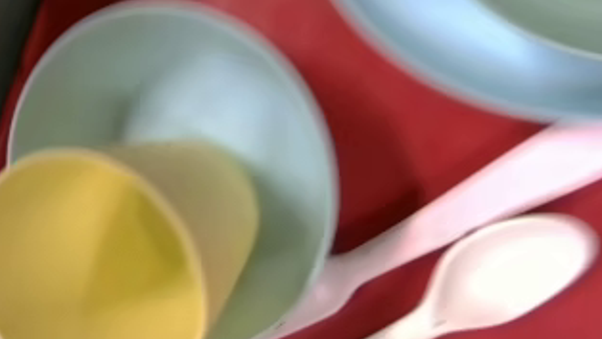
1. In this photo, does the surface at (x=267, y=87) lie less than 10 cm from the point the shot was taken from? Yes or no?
no
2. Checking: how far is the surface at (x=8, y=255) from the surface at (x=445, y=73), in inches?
Close to 6 in.
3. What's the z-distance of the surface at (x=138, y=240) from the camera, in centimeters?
The camera is 21 cm from the surface at (x=138, y=240).
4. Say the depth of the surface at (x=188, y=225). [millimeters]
The surface at (x=188, y=225) sits about 159 mm away.
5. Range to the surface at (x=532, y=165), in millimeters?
It's about 212 mm away.
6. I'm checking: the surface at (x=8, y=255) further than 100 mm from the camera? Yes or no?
yes
